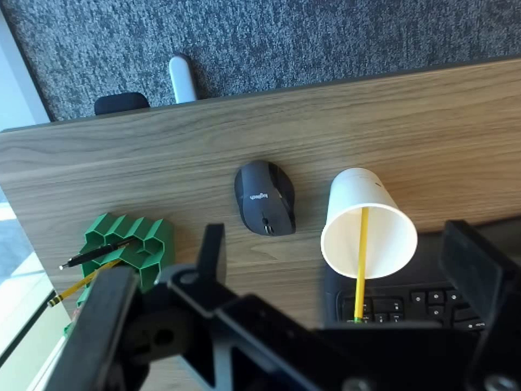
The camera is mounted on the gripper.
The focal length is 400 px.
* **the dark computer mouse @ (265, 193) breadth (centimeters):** 6.9
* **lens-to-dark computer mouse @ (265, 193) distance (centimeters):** 45.2
